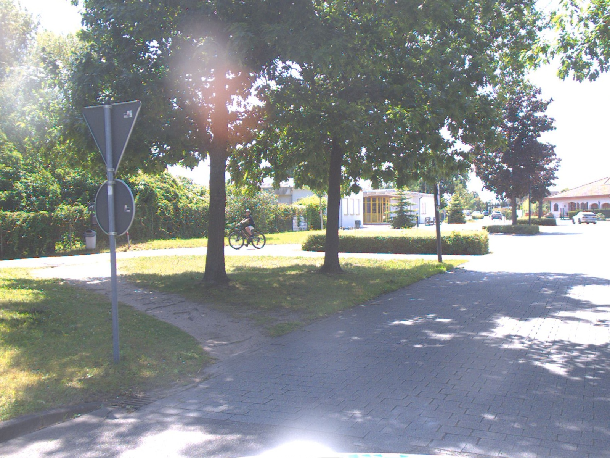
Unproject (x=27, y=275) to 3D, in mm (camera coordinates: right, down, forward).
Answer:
(-7090, 1124, 16024)

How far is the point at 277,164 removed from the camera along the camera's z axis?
60.1ft

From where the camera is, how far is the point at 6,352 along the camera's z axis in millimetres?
7167

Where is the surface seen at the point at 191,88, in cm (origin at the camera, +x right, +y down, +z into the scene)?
(-207, -243, 1125)

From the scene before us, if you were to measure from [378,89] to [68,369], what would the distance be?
8.47 meters

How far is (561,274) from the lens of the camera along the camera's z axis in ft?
47.8

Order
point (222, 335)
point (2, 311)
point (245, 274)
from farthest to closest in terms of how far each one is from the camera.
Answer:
point (245, 274) → point (2, 311) → point (222, 335)

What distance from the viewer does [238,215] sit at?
32.5m

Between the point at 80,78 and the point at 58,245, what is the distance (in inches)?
650

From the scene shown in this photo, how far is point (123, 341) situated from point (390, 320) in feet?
12.6

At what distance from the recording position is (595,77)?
11.6 metres

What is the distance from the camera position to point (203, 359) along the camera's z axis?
7.07m

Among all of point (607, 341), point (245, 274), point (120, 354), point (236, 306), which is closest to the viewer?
point (120, 354)

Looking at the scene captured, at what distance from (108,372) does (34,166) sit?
2468 centimetres

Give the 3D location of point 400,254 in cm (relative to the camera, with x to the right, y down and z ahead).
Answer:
(341, 88, 2196)

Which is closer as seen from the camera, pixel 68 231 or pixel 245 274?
pixel 245 274

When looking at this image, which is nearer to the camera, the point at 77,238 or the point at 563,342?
the point at 563,342

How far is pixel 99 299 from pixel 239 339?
4.74m

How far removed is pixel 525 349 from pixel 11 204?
82.2ft

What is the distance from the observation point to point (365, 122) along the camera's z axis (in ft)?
37.1

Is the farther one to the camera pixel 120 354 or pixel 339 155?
pixel 339 155

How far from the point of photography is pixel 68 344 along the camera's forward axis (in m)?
7.72

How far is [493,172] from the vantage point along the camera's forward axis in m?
41.6
